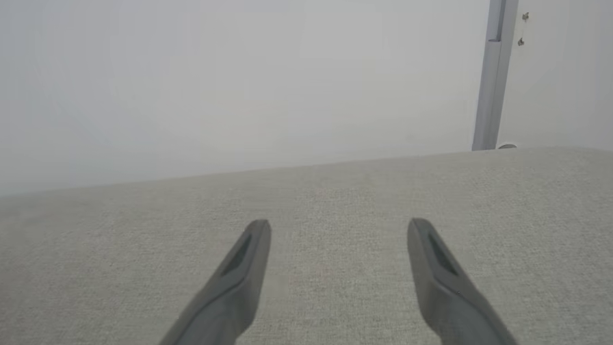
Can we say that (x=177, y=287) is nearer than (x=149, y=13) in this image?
Yes

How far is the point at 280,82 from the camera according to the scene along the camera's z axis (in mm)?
534

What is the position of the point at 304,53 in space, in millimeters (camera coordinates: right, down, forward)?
(-3, -180, 510)

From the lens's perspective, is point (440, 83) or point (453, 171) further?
point (440, 83)

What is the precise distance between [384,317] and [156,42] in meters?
0.494

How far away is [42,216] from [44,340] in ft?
0.672

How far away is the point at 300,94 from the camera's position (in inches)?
21.33

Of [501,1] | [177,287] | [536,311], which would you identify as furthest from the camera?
[501,1]

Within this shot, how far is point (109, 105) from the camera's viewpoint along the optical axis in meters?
0.561

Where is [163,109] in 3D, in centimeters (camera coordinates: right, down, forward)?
(-23.1, -10.1, 56.2)

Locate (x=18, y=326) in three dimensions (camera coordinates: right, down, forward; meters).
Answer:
(-0.200, 0.107, 0.242)

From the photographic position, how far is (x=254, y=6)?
48.1cm

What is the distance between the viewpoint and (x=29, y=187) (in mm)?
643

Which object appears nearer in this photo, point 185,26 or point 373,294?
point 373,294

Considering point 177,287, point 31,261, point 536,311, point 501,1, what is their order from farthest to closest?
point 501,1
point 31,261
point 177,287
point 536,311

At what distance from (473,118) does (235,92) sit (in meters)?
0.396

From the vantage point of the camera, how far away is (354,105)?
1.797 ft

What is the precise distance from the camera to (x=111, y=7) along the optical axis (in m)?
0.488

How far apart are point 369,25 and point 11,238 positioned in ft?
1.636

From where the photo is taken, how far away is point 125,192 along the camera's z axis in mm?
414

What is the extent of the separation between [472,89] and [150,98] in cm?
51.7

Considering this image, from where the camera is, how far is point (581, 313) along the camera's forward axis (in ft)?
0.620

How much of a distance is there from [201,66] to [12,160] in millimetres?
398
